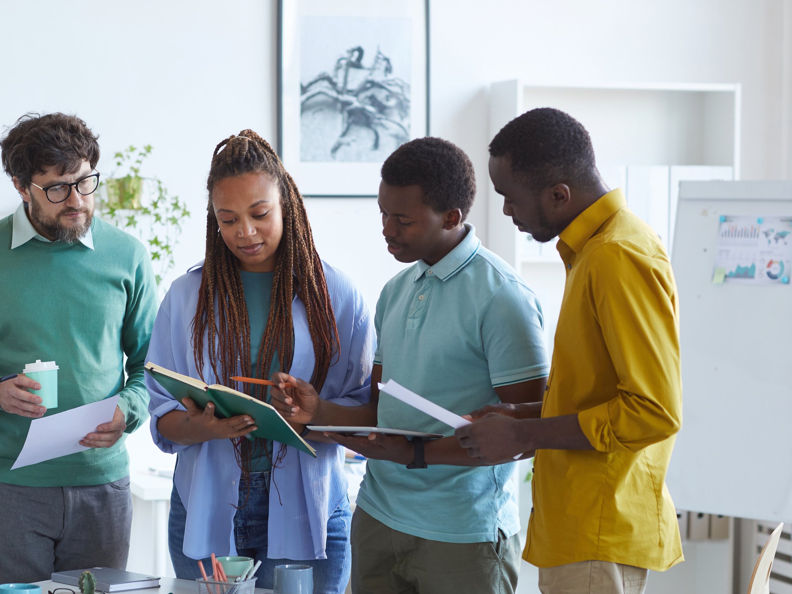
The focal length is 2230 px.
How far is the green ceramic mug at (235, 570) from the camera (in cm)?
410.1
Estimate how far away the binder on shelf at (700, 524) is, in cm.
679.9
